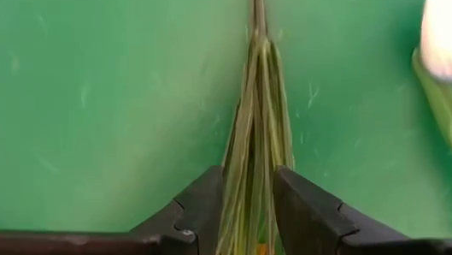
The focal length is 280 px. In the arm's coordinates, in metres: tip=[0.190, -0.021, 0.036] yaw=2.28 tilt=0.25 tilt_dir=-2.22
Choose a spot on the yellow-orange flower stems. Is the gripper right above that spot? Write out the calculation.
Yellow-orange flower stems: pixel (255, 145)
Going straight down, the gripper lands at: (237, 160)
Gap right in the image ≈ 0.010 m
Gap up in the image ≈ 0.009 m
Image right, in the arm's axes = (cos(yaw), sin(yaw)) = (cos(2.28), sin(2.28)) = (-0.651, 0.759)
Image up, in the arm's axes = (-sin(yaw), cos(yaw)) = (-0.759, -0.651)
Move = gap right · image right + gap up · image up = 0.010 · (-0.651, 0.759) + 0.009 · (-0.759, -0.651) = (-0.013, 0.002) m
Goal = tip + move = (0.190, -0.021) + (-0.013, 0.002) = (0.177, -0.019) m
Distance to move = √((-0.013)² + 0.002²) = 0.013 m
Lined up (within 0.02 m)? 0.013 < 0.02, so yes
